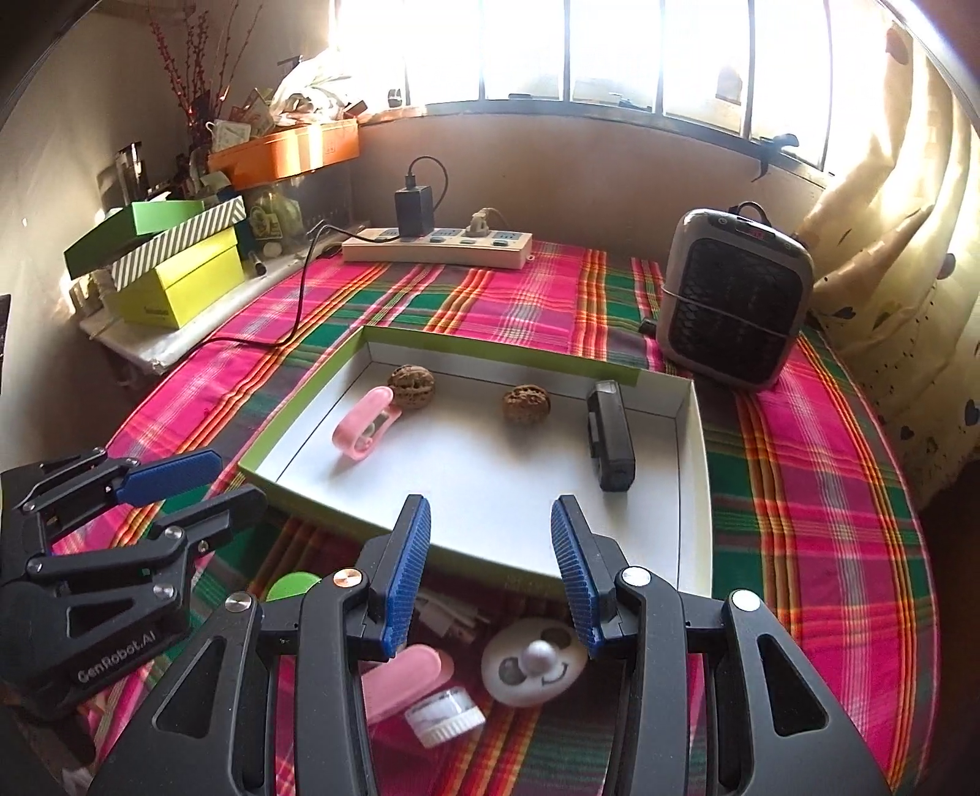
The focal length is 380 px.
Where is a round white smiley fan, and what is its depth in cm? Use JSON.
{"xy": [532, 662], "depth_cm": 12.0}
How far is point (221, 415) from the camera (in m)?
0.254
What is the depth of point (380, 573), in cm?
8.0
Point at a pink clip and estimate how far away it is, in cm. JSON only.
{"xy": [365, 424], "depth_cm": 21.1}
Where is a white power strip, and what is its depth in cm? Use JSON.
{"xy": [451, 247], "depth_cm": 42.7}
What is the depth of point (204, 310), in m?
0.409
